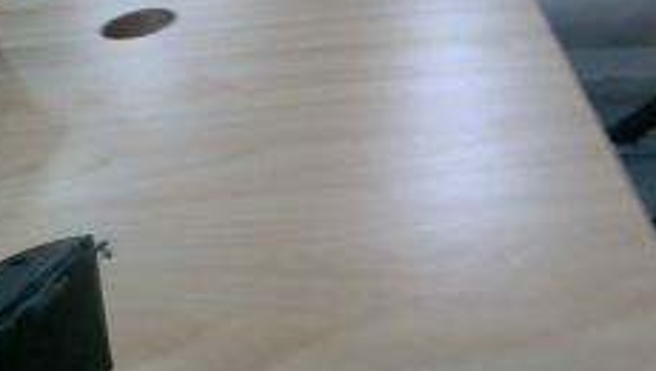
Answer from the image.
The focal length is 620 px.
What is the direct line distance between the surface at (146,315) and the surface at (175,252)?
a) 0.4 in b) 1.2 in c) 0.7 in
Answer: b)
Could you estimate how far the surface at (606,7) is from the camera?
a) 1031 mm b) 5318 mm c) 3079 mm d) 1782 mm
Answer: d)
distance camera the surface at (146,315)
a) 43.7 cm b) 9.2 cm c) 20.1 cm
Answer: c)
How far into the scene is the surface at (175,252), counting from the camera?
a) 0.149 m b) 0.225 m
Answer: b)
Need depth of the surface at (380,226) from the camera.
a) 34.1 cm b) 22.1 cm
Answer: b)
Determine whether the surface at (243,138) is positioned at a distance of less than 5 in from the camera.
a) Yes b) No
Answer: b)
